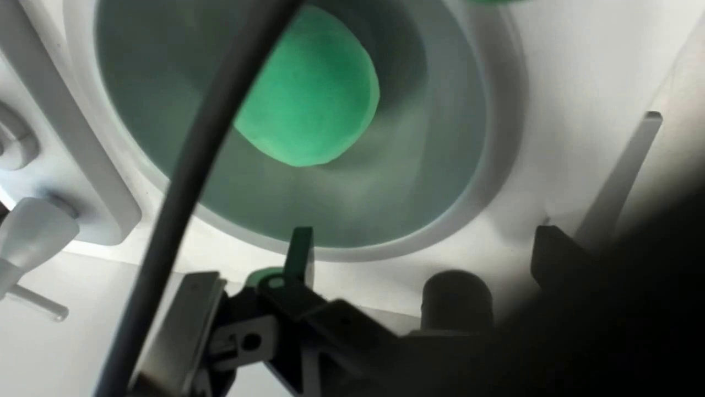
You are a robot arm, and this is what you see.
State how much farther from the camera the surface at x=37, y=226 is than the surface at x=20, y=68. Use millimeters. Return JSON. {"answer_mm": 41}
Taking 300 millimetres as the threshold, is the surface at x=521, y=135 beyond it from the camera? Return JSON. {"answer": false}
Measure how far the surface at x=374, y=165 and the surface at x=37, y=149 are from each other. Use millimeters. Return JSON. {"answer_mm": 141}
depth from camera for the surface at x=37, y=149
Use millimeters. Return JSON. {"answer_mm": 166}
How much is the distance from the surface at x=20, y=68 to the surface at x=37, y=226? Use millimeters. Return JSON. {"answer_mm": 77}
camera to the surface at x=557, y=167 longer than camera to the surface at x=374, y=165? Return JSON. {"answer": false}
